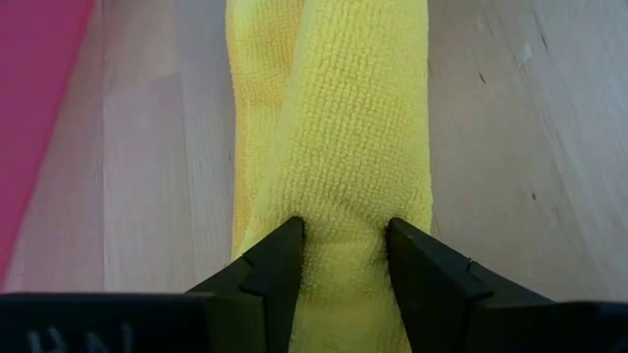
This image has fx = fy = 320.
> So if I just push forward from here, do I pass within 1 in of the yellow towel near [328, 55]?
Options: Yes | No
No
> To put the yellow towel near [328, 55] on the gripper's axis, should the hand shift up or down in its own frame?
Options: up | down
up
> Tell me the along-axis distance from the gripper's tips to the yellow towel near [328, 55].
12 mm
